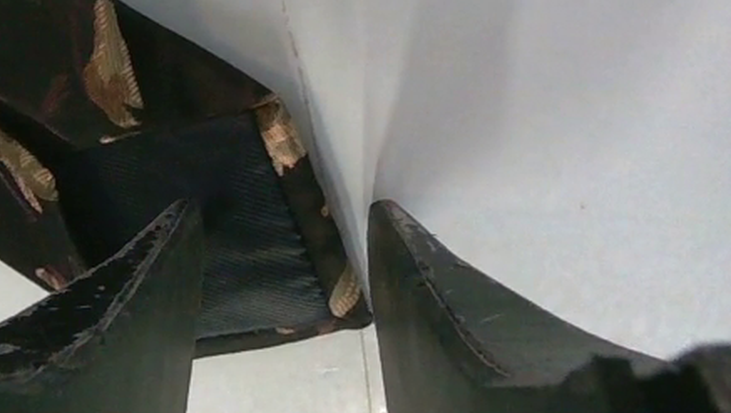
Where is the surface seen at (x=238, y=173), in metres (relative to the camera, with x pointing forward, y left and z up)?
(0.146, 0.026, 0.007)

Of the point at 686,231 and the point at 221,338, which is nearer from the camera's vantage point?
the point at 686,231

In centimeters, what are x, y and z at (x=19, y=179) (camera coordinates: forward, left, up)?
(15.2, 7.7, 0.6)

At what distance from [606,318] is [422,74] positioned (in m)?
0.06

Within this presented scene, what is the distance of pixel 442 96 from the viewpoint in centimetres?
13.9

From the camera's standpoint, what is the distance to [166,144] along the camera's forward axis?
0.15 meters

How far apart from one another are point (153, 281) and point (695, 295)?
105 millimetres

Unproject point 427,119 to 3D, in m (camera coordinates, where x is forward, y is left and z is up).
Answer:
(0.142, -0.012, 0.017)

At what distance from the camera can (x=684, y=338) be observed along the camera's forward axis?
15.4 cm

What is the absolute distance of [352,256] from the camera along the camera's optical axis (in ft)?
0.52

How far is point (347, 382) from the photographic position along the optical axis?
176 mm

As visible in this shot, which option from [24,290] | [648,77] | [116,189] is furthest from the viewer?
[24,290]

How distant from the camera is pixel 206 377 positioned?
18.4 centimetres

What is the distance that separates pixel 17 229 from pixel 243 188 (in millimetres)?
59

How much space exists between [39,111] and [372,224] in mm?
72

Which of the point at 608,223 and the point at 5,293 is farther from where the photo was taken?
the point at 5,293

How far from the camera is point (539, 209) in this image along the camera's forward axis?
146 millimetres

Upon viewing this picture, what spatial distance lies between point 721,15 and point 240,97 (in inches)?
3.39

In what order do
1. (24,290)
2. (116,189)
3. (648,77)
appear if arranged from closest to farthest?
(648,77) → (116,189) → (24,290)

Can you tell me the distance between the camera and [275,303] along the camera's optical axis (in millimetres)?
159

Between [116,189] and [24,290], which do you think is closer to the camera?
[116,189]

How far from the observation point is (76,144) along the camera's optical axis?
0.480 ft

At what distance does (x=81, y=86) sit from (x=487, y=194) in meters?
0.08
